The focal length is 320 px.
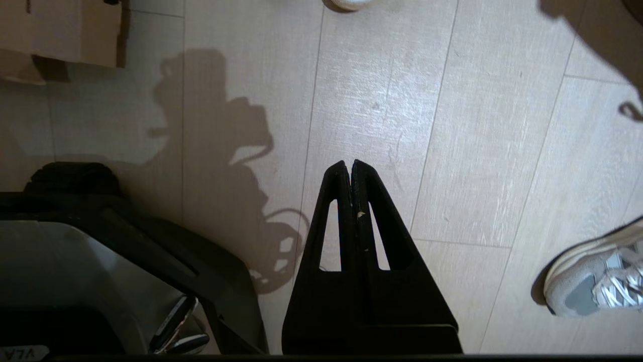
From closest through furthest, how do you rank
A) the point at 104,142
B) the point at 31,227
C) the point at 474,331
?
the point at 31,227, the point at 104,142, the point at 474,331

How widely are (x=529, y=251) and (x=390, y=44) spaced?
47.8 cm

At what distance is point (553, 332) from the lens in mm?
693

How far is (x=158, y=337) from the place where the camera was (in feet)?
1.11

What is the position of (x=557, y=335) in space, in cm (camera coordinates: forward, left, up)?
(69.7, -51.2, -33.7)

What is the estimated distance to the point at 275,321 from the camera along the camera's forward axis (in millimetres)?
639

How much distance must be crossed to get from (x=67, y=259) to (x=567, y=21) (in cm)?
73.9

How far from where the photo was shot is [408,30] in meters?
0.50

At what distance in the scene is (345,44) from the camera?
50.2 cm

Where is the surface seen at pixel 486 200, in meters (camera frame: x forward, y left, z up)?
(0.592, -0.301, -0.036)

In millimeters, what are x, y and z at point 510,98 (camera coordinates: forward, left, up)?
(540, -315, 138)

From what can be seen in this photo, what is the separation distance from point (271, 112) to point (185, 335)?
336mm

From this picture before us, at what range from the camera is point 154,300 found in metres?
0.33

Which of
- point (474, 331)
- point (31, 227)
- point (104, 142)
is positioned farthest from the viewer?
point (474, 331)

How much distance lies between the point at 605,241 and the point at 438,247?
12.88 inches

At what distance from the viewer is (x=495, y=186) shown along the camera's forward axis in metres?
0.59

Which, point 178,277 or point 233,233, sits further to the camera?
point 233,233

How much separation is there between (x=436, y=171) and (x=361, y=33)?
263mm

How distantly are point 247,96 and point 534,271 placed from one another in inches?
25.32

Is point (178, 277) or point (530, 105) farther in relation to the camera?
point (530, 105)

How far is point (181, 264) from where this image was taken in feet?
1.20

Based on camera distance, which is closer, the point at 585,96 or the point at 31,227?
the point at 31,227

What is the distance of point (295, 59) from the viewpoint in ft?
1.66
